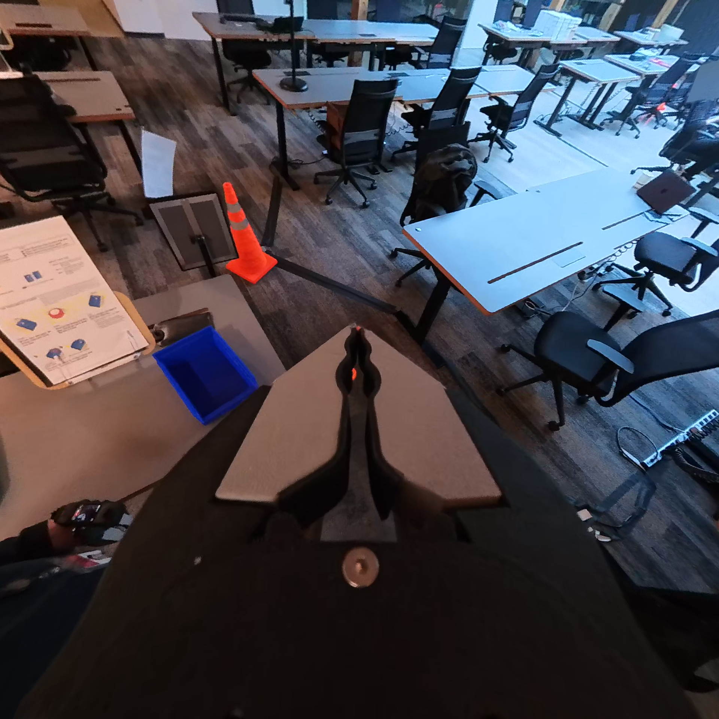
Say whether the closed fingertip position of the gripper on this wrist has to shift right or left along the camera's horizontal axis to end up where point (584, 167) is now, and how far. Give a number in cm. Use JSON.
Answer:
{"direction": "right", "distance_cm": 331.2}

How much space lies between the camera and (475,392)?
211.2 centimetres

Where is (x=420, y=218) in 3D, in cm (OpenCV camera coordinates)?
(43.2, -99.6, 213.0)

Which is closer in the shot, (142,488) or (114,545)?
(114,545)

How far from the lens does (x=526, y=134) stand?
4.83 meters

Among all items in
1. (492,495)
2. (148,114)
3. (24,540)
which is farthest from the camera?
(148,114)

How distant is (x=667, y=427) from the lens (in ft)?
7.07

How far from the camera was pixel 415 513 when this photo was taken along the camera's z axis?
0.226ft

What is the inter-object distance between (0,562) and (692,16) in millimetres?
9091

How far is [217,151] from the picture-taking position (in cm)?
336.7

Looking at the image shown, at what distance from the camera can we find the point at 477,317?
8.203 ft

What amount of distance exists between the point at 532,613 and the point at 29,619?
28.57 inches

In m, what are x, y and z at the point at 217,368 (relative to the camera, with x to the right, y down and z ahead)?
(-0.529, 0.034, 1.123)

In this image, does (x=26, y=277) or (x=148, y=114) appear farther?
(x=148, y=114)

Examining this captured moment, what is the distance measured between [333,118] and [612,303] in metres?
3.02

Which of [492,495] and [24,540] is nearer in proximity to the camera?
[492,495]

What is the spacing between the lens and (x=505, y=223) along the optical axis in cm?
198.6

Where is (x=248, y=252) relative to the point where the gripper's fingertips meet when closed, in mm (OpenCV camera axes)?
(-815, -771, 2063)

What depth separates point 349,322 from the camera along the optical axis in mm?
2303

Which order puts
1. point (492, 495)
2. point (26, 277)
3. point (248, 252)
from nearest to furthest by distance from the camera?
point (492, 495)
point (26, 277)
point (248, 252)

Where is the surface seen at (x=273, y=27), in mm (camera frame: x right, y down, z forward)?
(-1010, -3886, 3531)

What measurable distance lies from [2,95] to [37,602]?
2647 mm

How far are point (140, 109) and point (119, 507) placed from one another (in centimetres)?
495.1

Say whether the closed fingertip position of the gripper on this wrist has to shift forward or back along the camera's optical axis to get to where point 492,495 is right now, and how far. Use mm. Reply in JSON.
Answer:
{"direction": "back", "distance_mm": 88}

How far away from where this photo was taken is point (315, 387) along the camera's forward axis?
0.313 feet

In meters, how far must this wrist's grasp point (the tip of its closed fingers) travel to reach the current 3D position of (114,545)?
0.82

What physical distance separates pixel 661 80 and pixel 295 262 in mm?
6857
